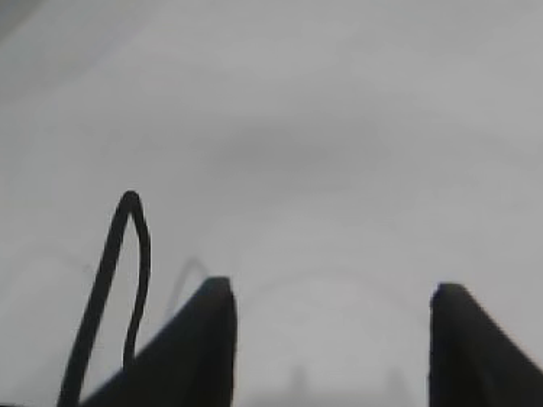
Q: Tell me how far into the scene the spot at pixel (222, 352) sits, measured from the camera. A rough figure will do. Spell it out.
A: one hundred seven millimetres
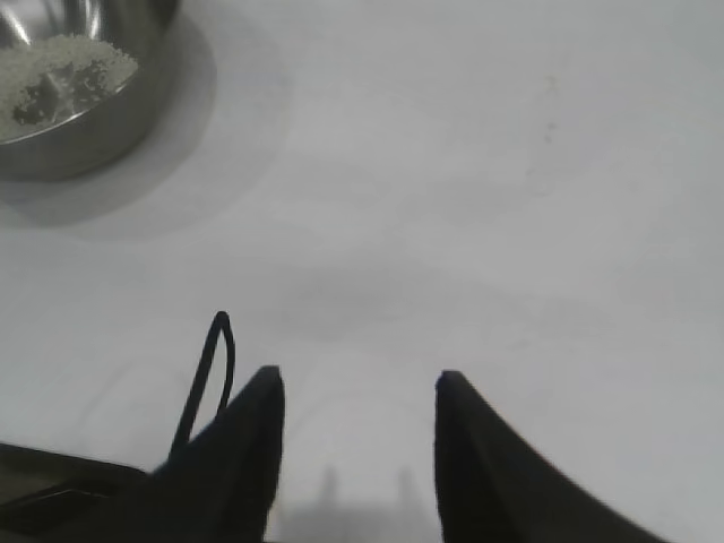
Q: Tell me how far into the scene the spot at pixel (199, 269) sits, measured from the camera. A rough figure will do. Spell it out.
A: three hundred millimetres
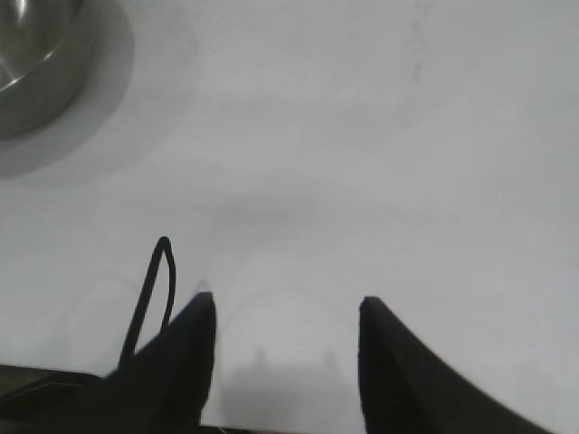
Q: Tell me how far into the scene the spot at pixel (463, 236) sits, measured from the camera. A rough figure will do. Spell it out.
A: two hundred eighty-three millimetres
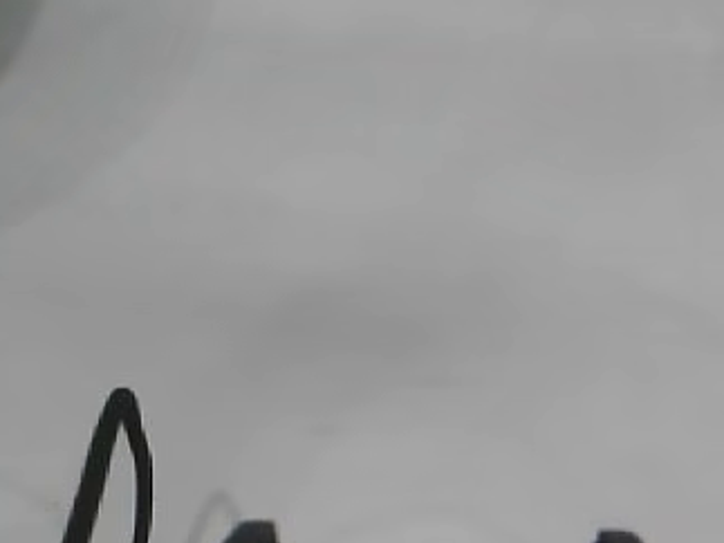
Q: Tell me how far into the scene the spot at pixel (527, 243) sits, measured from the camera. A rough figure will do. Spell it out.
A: two hundred ninety-three millimetres
